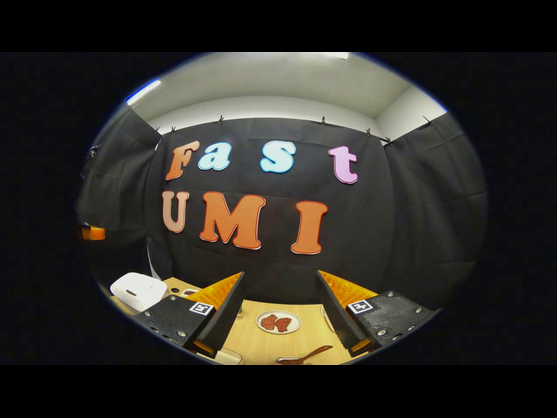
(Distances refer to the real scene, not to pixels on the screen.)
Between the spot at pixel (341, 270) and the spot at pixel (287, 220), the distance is 45.0 centimeters.
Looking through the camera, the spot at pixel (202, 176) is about 70.2 centimeters away.
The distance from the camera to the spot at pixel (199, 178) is 70.1 centimeters.
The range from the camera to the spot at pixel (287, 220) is 68.9 centimeters.
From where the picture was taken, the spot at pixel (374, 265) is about 65.4 centimeters away.
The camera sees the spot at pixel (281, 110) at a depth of 83.0 centimeters.
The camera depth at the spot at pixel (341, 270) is 66.0 centimeters.
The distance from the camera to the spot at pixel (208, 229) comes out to 67.6 centimeters.
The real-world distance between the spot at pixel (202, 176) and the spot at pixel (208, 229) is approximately 34.8 centimeters.
